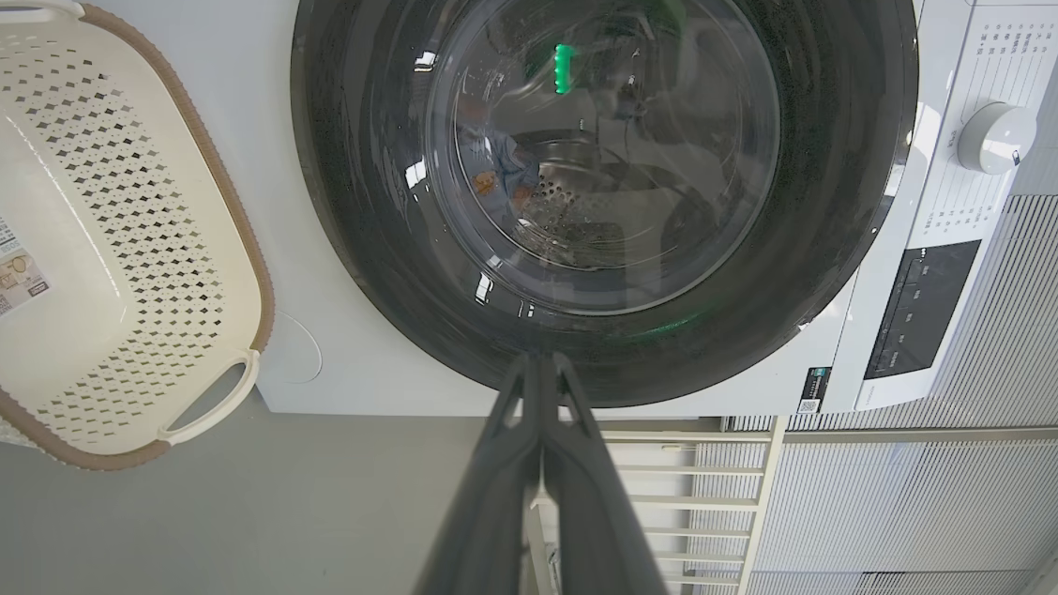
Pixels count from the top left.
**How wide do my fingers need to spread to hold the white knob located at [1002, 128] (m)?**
roughly 0.048 m

